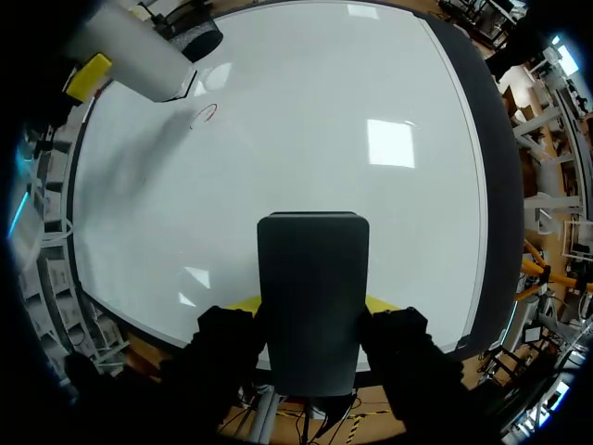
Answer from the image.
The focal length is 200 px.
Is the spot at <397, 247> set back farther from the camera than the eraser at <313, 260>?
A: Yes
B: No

A: Yes

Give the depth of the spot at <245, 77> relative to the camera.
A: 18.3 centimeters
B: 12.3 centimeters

A: 18.3 centimeters

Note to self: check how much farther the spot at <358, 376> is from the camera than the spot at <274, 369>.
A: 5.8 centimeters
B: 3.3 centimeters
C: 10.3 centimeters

C: 10.3 centimeters

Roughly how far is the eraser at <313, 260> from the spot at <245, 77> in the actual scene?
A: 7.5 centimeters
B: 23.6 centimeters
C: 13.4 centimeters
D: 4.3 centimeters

B: 23.6 centimeters

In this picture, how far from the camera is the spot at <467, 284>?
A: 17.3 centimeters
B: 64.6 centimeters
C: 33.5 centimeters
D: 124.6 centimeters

A: 17.3 centimeters

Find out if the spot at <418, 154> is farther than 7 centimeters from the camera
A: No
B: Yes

B: Yes

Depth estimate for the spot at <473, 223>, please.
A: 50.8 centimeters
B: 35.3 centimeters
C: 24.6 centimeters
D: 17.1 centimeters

D: 17.1 centimeters

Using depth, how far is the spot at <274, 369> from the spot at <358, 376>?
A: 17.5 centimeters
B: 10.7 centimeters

A: 17.5 centimeters

